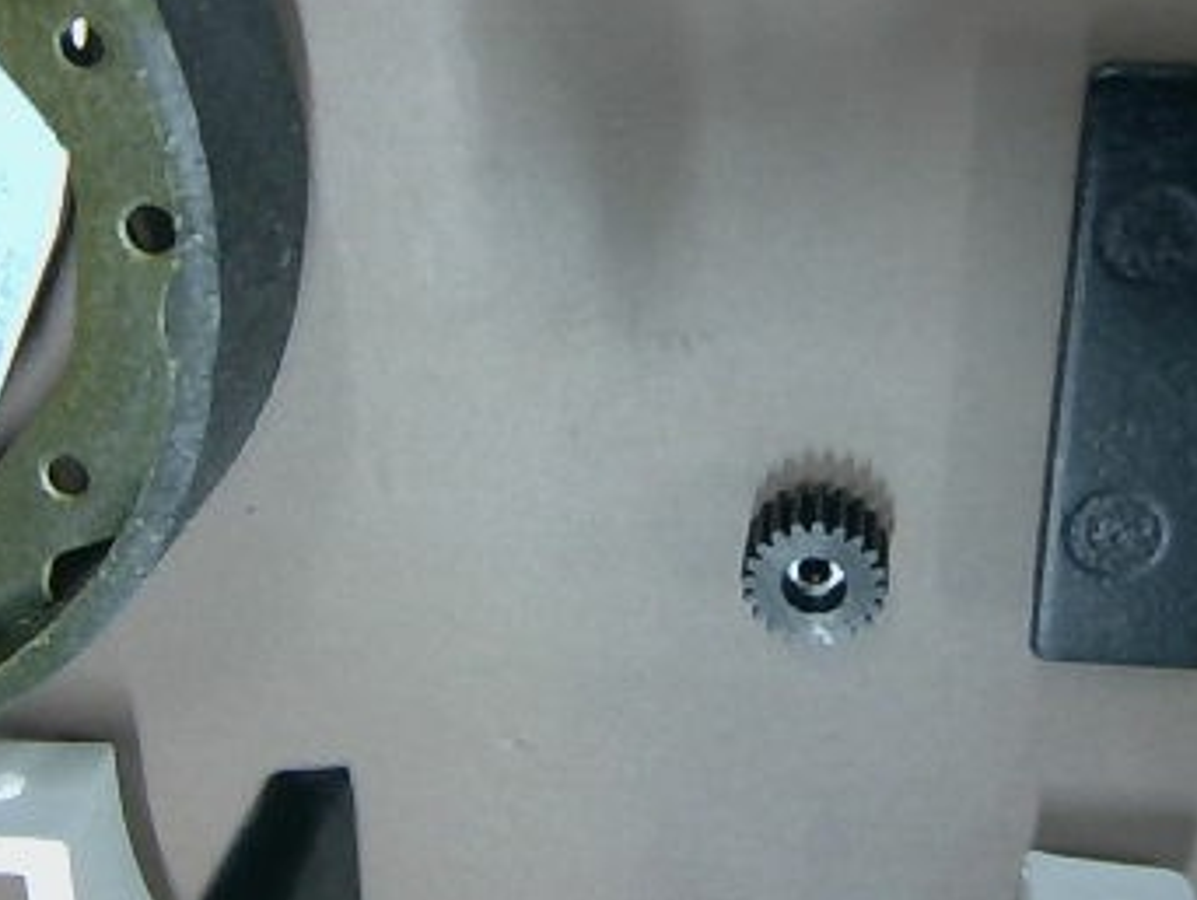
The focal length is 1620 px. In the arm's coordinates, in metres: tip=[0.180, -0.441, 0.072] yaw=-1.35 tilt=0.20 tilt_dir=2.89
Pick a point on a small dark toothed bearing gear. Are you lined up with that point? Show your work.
Small dark toothed bearing gear: at (813, 576)
Going straight down, the gripper lands at: (855, 440)
Gap right in the picture ≈ -0.006 m
Gap up in the picture ≈ -0.020 m
Picture right, in the arm's axes = (cos(yaw), sin(yaw)) = (cos(-1.35), sin(-1.35)) = (0.219, -0.976)
Picture up, in the arm's axes = (-sin(yaw), cos(yaw)) = (0.976, 0.219)
Move = gap right · picture right + gap up · picture up = -0.006 · (0.219, -0.976) + (-0.020) · (0.976, 0.219) = (-0.021, 0.001) m
Goal = tip + move = (0.180, -0.441) + (-0.021, 0.001) = (0.159, -0.440) m
Distance to move = √((-0.021)² + 0.001²) = 0.021 m
Lined up (within 0.02 m)? 0.021 ≥ 0.02, so no
